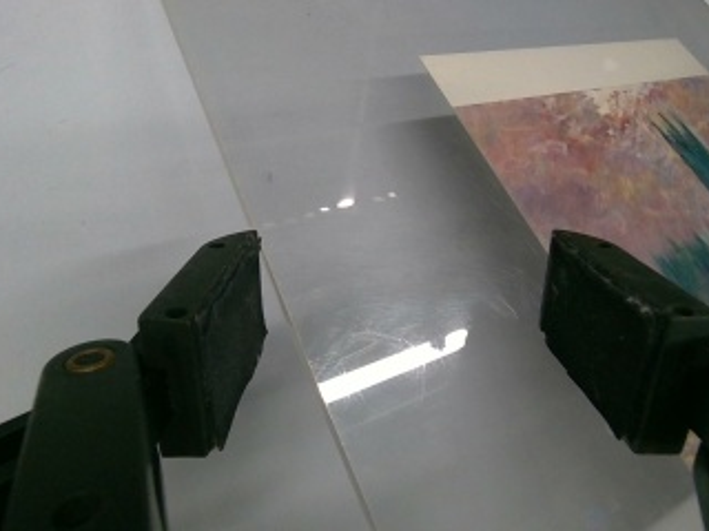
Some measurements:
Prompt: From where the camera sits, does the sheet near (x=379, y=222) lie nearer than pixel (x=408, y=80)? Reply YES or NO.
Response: YES.

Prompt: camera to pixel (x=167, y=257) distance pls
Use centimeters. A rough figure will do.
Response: It's about 13 cm away.

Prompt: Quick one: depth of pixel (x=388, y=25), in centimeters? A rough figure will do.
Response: Roughly 18 cm.

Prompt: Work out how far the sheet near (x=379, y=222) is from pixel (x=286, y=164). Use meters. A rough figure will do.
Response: I'd say 0.03 m.

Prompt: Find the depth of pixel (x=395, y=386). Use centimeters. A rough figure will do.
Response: Around 13 cm.

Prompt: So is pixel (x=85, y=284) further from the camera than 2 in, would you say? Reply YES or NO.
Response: YES.

